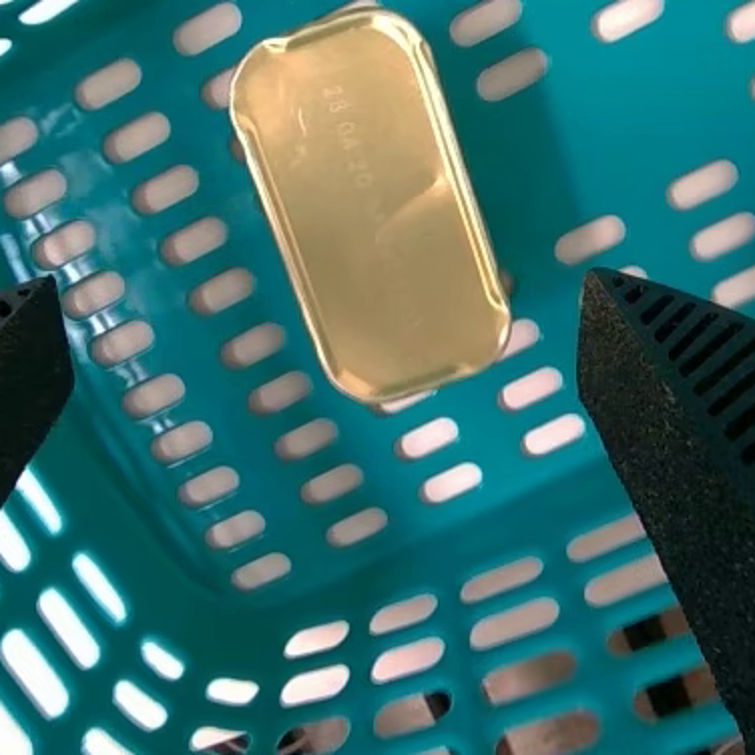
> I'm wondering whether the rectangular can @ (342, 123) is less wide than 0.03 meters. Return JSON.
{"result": false}
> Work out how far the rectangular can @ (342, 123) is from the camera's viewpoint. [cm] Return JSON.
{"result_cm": 18.0}
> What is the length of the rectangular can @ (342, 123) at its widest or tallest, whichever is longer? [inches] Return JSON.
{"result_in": 3.5}
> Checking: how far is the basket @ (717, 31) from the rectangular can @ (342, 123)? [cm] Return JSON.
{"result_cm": 11.2}
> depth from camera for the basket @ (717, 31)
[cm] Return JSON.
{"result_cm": 21.4}
